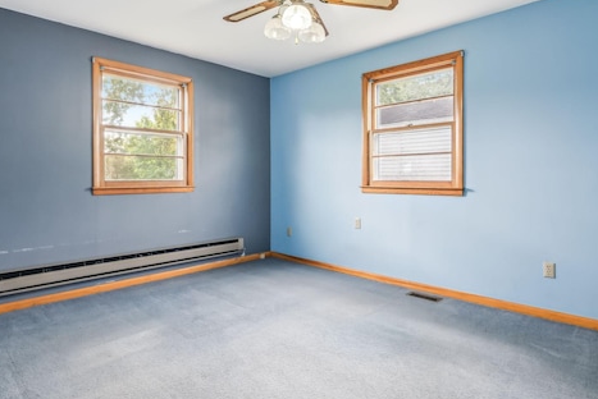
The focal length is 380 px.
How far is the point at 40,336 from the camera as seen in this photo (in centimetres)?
273

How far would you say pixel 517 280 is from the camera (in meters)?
3.29

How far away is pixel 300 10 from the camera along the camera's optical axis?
231 centimetres

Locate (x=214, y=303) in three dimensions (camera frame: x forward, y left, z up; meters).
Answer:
(3.44, 0.76, -0.92)

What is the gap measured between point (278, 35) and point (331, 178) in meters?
2.40

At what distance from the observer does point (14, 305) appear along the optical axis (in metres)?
3.26

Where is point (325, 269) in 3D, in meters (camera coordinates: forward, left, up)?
(4.75, -0.33, -0.85)

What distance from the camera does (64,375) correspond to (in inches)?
87.0

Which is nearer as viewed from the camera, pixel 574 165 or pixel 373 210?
pixel 574 165

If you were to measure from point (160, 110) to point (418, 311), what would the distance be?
340 cm

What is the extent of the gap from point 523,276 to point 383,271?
137 cm

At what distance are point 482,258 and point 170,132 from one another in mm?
3499

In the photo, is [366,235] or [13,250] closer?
[13,250]

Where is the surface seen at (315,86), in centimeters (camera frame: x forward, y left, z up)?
(480, -21, 146)

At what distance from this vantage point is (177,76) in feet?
14.1

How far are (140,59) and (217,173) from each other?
1.57 metres

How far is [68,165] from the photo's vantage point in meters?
3.56

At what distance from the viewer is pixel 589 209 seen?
2.91 metres

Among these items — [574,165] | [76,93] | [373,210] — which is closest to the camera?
[574,165]

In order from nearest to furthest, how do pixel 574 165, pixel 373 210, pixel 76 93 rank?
pixel 574 165, pixel 76 93, pixel 373 210

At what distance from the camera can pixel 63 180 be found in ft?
11.6

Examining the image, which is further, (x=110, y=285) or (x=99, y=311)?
(x=110, y=285)

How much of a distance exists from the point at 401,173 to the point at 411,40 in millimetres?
1387
